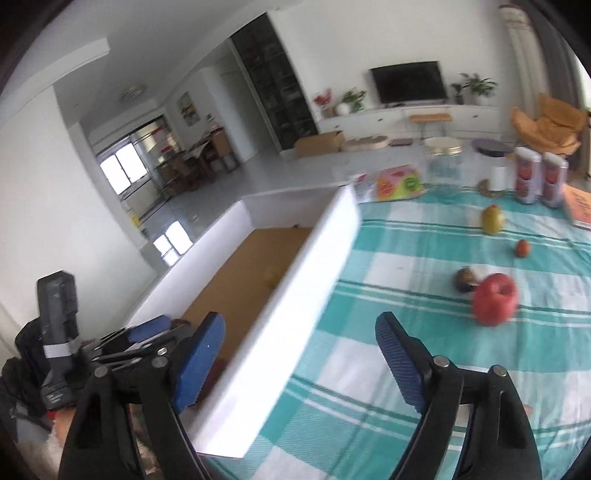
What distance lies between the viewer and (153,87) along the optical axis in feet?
9.942

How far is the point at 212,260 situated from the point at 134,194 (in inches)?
205.32

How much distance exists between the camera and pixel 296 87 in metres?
2.485

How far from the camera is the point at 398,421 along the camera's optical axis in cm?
18.1

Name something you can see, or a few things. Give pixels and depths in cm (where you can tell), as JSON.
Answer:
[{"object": "orange book", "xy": [579, 206]}, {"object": "colourful fruit-print pack", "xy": [396, 182], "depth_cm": 48.5}, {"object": "teal checked cloth", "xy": [406, 259], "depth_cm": 35.5}, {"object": "small orange fruit", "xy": [523, 248]}, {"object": "red apple", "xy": [494, 299]}, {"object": "yellow-green fruit", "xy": [493, 220], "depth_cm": 29.4}]

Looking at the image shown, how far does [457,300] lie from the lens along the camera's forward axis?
260 mm

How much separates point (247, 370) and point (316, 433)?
115 mm

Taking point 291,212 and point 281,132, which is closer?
point 291,212

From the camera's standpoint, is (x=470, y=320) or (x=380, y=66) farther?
(x=380, y=66)

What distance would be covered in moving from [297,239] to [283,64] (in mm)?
3102

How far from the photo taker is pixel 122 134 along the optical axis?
10.703 ft

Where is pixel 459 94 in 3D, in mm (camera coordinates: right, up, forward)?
(1794, 1790, 1581)

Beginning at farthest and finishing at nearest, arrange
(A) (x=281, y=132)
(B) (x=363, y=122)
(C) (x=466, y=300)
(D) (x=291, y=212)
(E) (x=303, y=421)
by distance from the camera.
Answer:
1. (A) (x=281, y=132)
2. (B) (x=363, y=122)
3. (D) (x=291, y=212)
4. (C) (x=466, y=300)
5. (E) (x=303, y=421)

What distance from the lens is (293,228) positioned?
1.776 ft

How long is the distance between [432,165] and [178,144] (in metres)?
5.675

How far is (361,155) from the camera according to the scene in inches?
90.10

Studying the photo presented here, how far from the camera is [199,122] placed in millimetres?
3764

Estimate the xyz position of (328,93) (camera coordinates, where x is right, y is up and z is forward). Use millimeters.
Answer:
(385, 2127, 2453)
